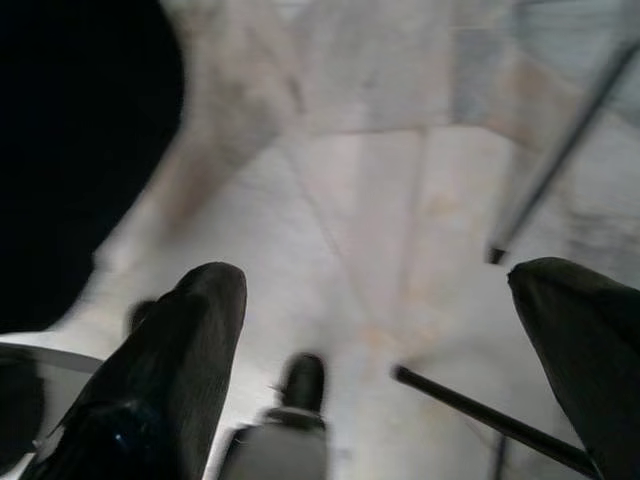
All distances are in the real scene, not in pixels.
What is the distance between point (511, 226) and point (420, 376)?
27.4cm

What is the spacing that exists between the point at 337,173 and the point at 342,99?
0.119m

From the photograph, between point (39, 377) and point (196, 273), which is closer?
point (196, 273)

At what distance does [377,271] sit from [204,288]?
0.564m

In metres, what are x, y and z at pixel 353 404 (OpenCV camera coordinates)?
(0.051, 0.264, 0.623)

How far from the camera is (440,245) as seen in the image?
0.632 m

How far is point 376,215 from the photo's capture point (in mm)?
634

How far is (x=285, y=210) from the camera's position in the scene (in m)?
0.636

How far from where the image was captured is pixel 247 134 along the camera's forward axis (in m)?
0.640

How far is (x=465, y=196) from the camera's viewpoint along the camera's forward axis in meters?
0.634

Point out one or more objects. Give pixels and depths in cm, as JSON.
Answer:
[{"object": "marble floor", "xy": [380, 200], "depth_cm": 63.5}]

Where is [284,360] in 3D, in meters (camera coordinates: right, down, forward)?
(-0.056, 0.196, 0.627)

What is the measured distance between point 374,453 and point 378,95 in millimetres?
562

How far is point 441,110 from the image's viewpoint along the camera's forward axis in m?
0.641

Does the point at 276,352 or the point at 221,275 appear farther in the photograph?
the point at 276,352

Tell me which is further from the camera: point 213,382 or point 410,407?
point 410,407

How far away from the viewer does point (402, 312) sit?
2.060 ft

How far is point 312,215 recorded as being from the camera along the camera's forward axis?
2.083 feet
